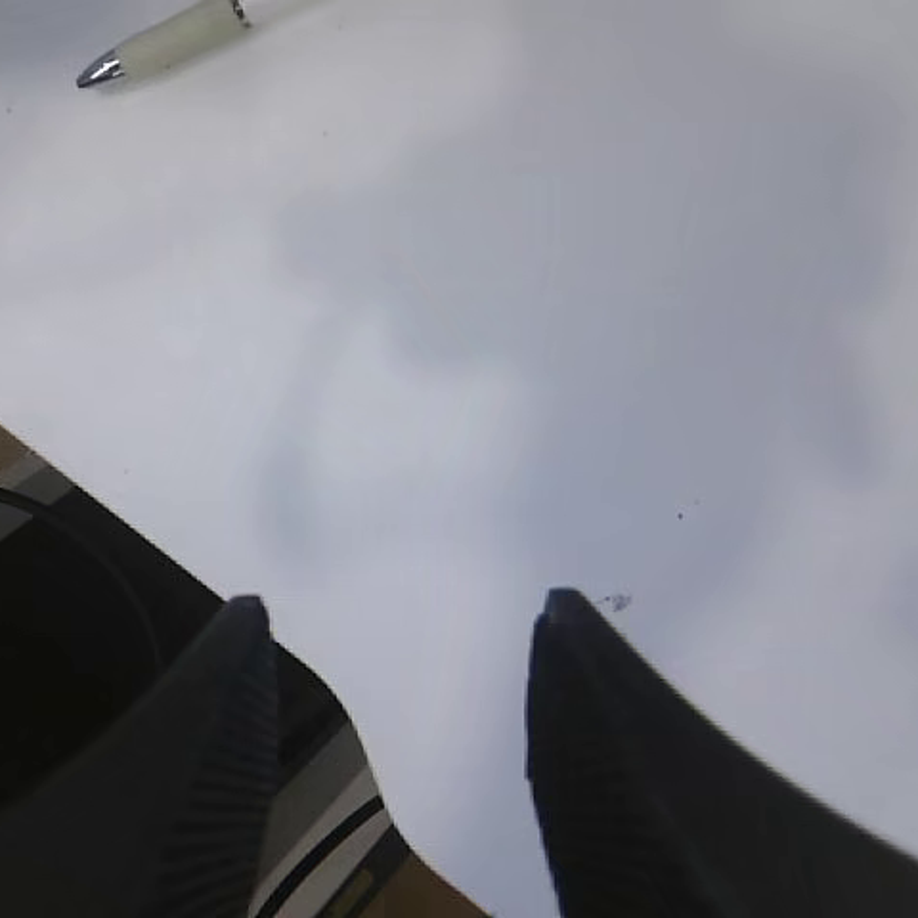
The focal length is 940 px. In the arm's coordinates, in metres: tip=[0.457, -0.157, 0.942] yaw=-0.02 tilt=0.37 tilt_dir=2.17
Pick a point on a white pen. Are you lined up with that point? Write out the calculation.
White pen: pixel (159, 52)
Spot straight below the gripper: (499, 443)
Error right in the image ~ -0.102 m
Error up in the image ~ 0.114 m
Image right, in the arm's axes = (cos(yaw), sin(yaw)) = (cos(-0.02), sin(-0.02)) = (1.000, -0.020)
Image up, in the arm's axes = (-sin(yaw), cos(yaw)) = (0.020, 1.000)
Move = error right * image right + error up * image up = -0.102 * (1.000, -0.020) + 0.114 * (0.020, 1.000) = (-0.100, 0.116) m
New position = tip + move = (0.457, -0.157) + (-0.100, 0.116) = (0.357, -0.041) m
Distance to move = sqrt((-0.100)**2 + 0.116**2) = 0.153 m
Lined up (within 0.02 m)? 0.153 >= 0.02, so no
